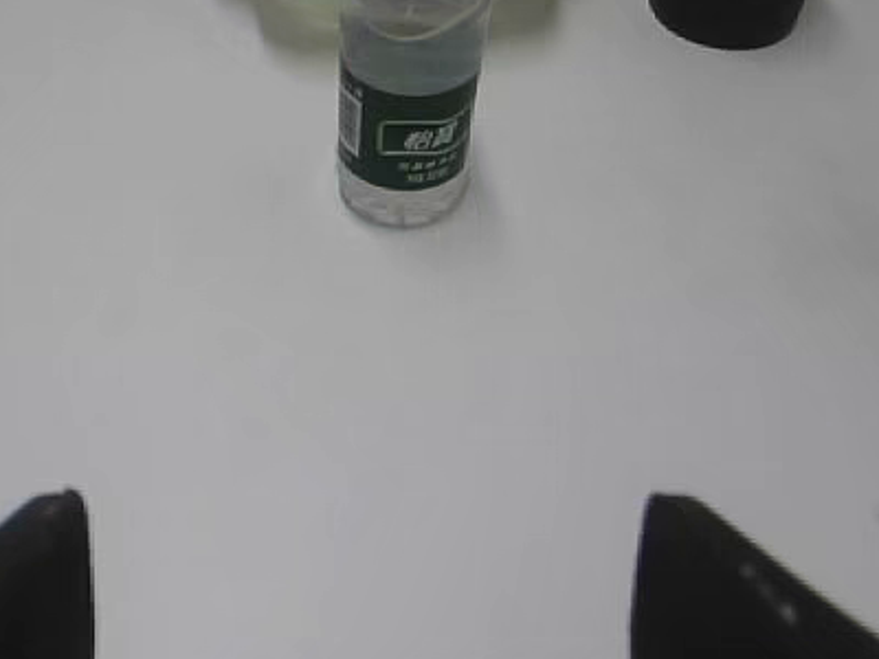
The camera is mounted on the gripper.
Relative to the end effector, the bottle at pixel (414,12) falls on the right.
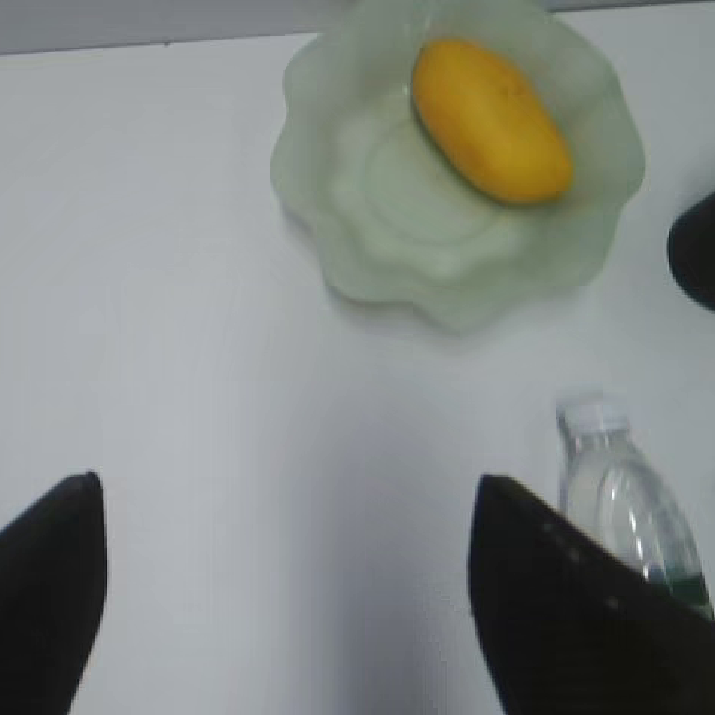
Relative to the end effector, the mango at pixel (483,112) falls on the right.
